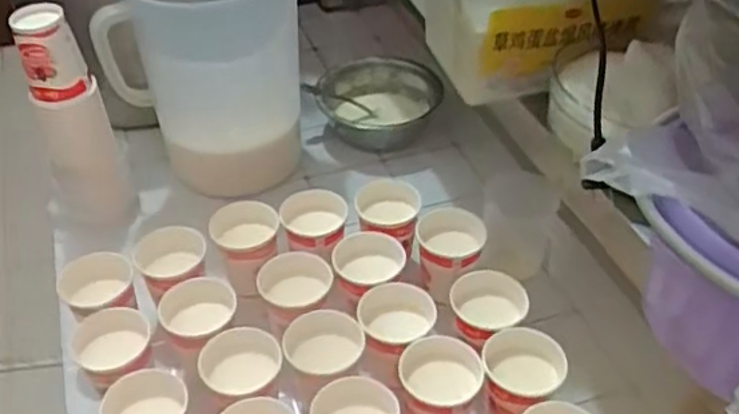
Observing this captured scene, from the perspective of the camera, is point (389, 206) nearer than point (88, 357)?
No

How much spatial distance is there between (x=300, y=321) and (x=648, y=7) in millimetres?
412

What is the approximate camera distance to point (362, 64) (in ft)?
3.40

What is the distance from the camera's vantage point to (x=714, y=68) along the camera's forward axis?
0.42m

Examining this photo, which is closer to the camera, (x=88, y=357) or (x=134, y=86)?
(x=88, y=357)

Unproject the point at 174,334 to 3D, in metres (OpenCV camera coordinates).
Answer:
(-0.170, 0.112, 0.665)

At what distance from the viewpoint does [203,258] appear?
74.9 cm

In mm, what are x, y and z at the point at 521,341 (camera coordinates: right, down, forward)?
(130, 114, 654)

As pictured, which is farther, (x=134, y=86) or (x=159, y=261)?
(x=134, y=86)

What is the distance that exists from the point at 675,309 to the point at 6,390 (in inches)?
60.84

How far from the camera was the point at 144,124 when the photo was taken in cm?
101.1

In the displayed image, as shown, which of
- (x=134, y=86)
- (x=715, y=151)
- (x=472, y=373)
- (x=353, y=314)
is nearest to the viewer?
(x=715, y=151)

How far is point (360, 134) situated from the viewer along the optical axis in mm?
974

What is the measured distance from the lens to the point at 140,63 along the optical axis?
84.7 centimetres

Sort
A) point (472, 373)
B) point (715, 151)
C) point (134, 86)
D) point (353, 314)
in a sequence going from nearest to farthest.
point (715, 151), point (472, 373), point (353, 314), point (134, 86)

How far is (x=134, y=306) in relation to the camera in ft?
2.29

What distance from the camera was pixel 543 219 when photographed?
0.79 metres

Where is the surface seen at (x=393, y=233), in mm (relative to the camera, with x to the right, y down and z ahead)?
(24, 26, 773)

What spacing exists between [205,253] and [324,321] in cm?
15.1

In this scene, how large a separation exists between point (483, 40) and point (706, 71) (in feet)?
0.86

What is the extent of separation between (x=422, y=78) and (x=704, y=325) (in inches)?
24.38

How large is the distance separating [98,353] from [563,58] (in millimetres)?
471

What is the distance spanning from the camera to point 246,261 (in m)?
0.75
